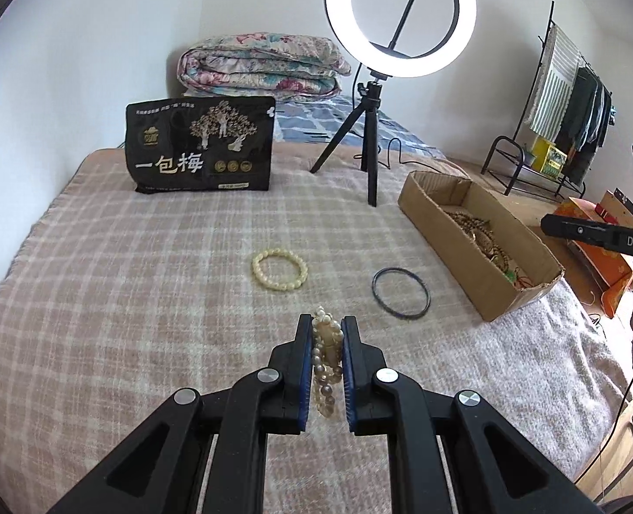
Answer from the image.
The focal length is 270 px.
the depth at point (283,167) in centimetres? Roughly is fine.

48 centimeters.

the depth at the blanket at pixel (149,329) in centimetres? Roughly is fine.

21 centimeters.

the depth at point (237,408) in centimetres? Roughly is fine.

6 centimeters.

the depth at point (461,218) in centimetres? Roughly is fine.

41 centimeters.

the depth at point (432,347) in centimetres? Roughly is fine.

24 centimeters.

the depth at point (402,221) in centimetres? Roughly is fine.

40 centimeters.

